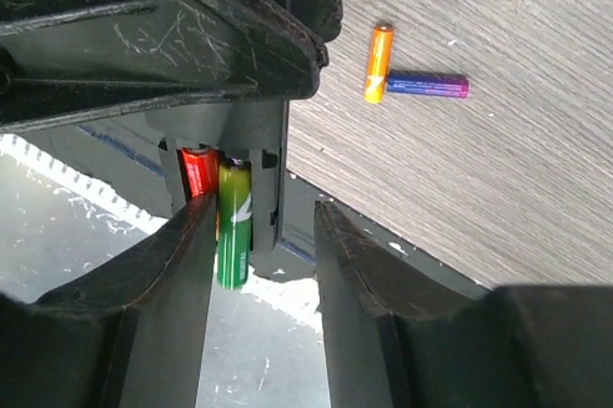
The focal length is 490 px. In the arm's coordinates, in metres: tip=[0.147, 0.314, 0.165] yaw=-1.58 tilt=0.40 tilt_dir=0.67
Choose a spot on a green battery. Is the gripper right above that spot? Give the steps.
Green battery: pixel (234, 172)
Spot straight below the gripper: (263, 207)
Gap right in the image ≈ -0.008 m
Gap up in the image ≈ 0.014 m
Image right, in the arm's axes = (cos(yaw), sin(yaw)) = (cos(-1.58), sin(-1.58)) = (-0.009, -1.000)
Image up, in the arm's axes = (-sin(yaw), cos(yaw)) = (1.000, -0.009)
Move = gap right × image right + gap up × image up = -0.008 × (-0.009, -1.000) + 0.014 × (1.000, -0.009) = (0.014, 0.008) m
Goal = tip + move = (0.147, 0.314) + (0.014, 0.008) = (0.161, 0.322) m
Distance to move = √(0.014² + 0.008²) = 0.016 m
Lined up (within 0.02 m)? 0.016 < 0.02, so yes
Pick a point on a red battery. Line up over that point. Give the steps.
Red battery: pixel (200, 161)
Spot straight below the gripper: (263, 207)
Gap right in the image ≈ -0.016 m
Gap up in the image ≈ 0.018 m
Image right, in the arm's axes = (cos(yaw), sin(yaw)) = (cos(-1.58), sin(-1.58)) = (-0.009, -1.000)
Image up, in the arm's axes = (-sin(yaw), cos(yaw)) = (1.000, -0.009)
Move = gap right × image right + gap up × image up = -0.016 × (-0.009, -1.000) + 0.018 × (1.000, -0.009) = (0.018, 0.016) m
Goal = tip + move = (0.147, 0.314) + (0.018, 0.016) = (0.165, 0.330) m
Distance to move = √(0.018² + 0.016²) = 0.024 m
Lined up already (within 0.02 m)? 0.024 ≥ 0.02, so no
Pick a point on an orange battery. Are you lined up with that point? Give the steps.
Orange battery: pixel (383, 33)
Spot straight below the gripper: (263, 207)
Gap right in the image ≈ 0.025 m
Gap up in the image ≈ 0.010 m
Image right, in the arm's axes = (cos(yaw), sin(yaw)) = (cos(-1.58), sin(-1.58)) = (-0.009, -1.000)
Image up, in the arm's axes = (-sin(yaw), cos(yaw)) = (1.000, -0.009)
Move = gap right × image right + gap up × image up = 0.025 × (-0.009, -1.000) + 0.010 × (1.000, -0.009) = (0.010, -0.025) m
Goal = tip + move = (0.147, 0.314) + (0.010, -0.025) = (0.157, 0.289) m
Distance to move = √(0.010² + (-0.025)²) = 0.027 m
Lined up (within 0.02 m)? 0.027 ≥ 0.02, so no
